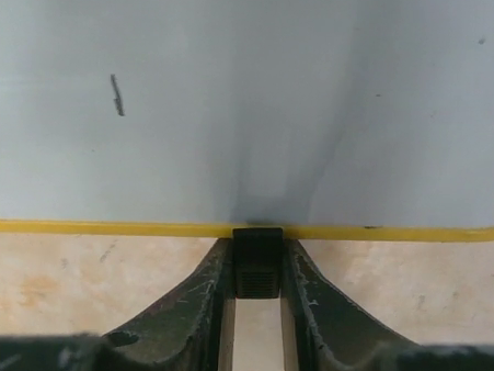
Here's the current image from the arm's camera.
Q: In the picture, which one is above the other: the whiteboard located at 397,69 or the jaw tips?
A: the whiteboard located at 397,69
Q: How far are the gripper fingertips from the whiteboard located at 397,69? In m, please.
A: 0.066 metres
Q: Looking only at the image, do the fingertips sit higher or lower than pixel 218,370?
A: higher
